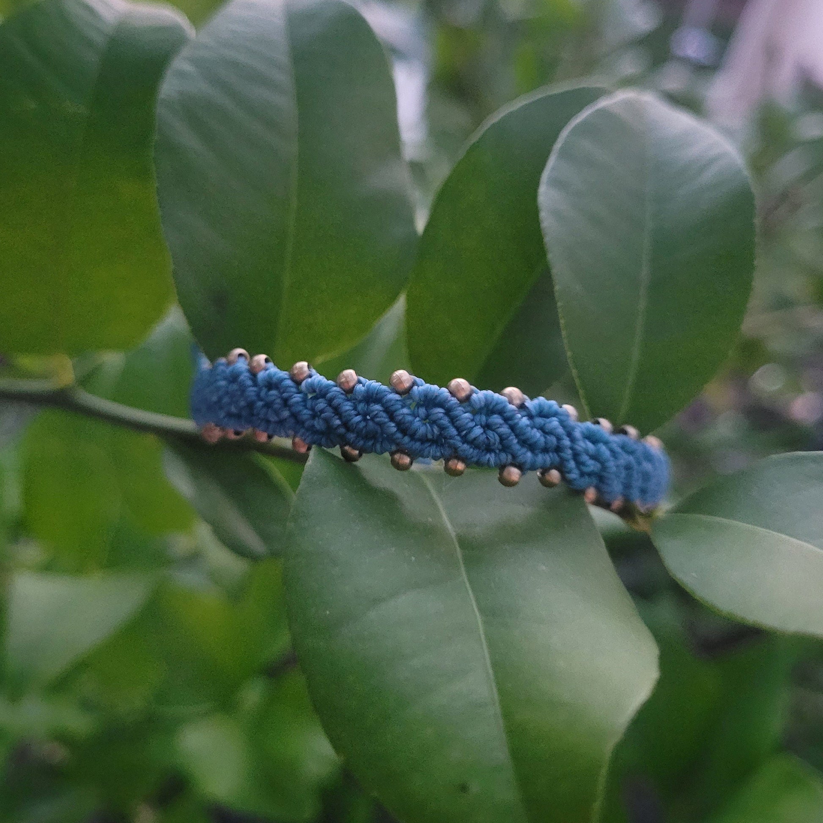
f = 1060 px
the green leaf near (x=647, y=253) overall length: 5 cm
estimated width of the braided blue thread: 1 cm
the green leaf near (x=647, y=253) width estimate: 3 cm
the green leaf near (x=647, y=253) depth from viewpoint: 15 cm
